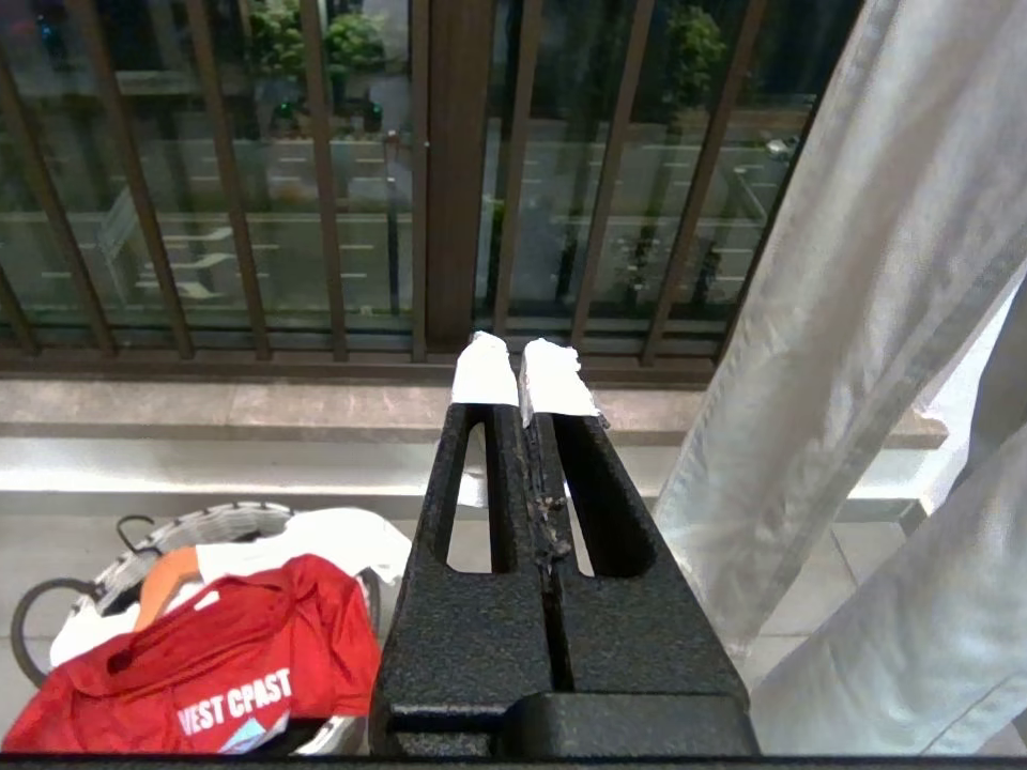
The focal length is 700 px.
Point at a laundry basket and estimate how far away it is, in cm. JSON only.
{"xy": [235, 522], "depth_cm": 93.1}
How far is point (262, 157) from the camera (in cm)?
93.7
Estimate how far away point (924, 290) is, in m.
0.44
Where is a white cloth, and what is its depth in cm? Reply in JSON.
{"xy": [346, 536], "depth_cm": 87.3}
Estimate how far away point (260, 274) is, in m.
1.07
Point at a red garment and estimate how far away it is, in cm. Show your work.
Position in the image: (193, 686)
Edges: (8, 732), (369, 623)
Size in the image = √((369 - 8)² + (732 - 623)²) = 377 px
Actual size ≈ 39.2 cm
Distance = focal length · actual size / size in the image = 700 · 39.2 / 377 = 72.8 cm
